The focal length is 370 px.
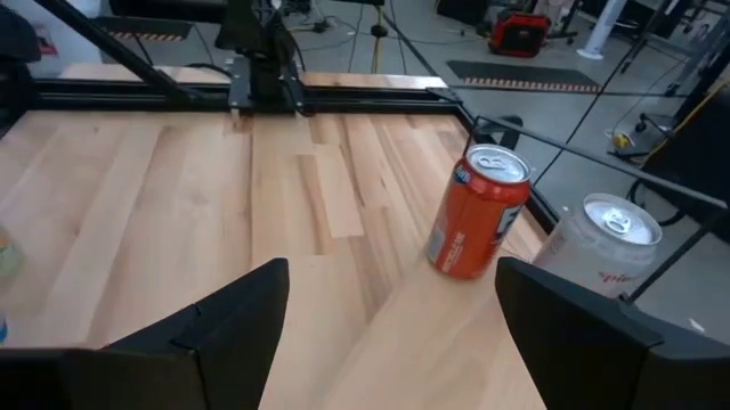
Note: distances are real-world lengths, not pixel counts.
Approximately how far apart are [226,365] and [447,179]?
1.760 ft

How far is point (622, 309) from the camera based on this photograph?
0.07 m

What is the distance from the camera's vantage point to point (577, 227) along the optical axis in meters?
0.27

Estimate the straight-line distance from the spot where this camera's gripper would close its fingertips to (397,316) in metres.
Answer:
0.23

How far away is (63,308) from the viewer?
339 millimetres

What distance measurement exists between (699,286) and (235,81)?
2.06 metres

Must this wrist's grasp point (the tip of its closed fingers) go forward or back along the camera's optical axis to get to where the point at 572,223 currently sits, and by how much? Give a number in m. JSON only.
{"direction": "forward", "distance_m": 0.163}

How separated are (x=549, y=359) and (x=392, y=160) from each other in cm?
52.7

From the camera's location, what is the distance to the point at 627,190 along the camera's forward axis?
84.79 inches

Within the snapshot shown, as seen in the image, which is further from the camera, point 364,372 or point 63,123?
point 63,123

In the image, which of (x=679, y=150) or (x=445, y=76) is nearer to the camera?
(x=679, y=150)

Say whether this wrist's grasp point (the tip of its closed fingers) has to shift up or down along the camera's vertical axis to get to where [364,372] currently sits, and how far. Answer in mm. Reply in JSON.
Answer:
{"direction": "down", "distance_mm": 110}

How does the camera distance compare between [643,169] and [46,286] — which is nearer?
[46,286]

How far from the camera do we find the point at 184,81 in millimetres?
696

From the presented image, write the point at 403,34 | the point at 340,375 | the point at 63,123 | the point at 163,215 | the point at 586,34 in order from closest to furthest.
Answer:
1. the point at 340,375
2. the point at 163,215
3. the point at 63,123
4. the point at 403,34
5. the point at 586,34

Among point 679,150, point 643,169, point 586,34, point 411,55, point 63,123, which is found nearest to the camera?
point 63,123

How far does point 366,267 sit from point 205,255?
0.585ft

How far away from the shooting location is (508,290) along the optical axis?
100 mm

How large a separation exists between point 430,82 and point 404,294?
628 mm

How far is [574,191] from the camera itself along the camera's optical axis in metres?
2.08

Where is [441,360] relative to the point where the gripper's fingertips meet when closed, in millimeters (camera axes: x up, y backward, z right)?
(-106, -193, 55)

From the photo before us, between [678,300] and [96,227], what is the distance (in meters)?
2.03

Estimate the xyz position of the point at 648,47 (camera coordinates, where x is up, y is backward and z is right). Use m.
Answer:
(1.855, -4.219, 3.298)

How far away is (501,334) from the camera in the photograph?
0.33 metres

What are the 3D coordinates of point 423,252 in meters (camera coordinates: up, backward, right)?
(-0.047, -0.390, 0.065)

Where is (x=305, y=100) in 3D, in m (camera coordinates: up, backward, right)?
(0.194, -0.669, -0.103)

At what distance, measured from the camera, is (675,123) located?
8.528 ft
